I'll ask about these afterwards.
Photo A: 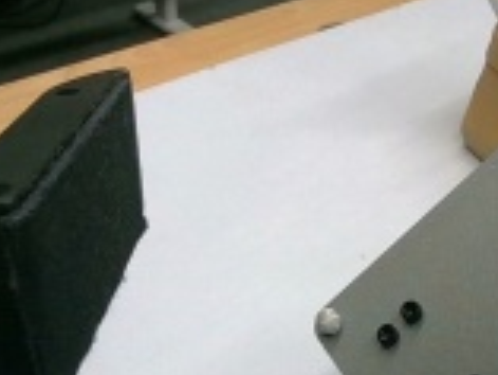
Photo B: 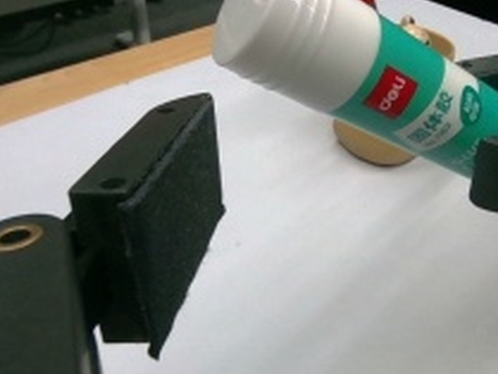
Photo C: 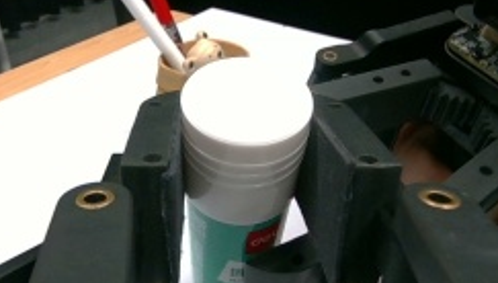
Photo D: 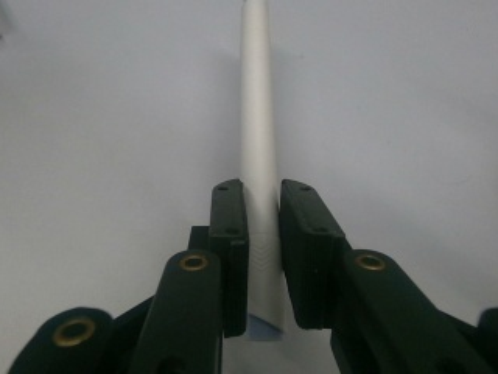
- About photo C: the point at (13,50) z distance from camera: 210.4 centimeters
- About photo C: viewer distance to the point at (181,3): 145.5 centimeters
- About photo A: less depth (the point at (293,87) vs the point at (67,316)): The point at (67,316)
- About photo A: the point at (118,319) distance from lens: 32.4 centimeters
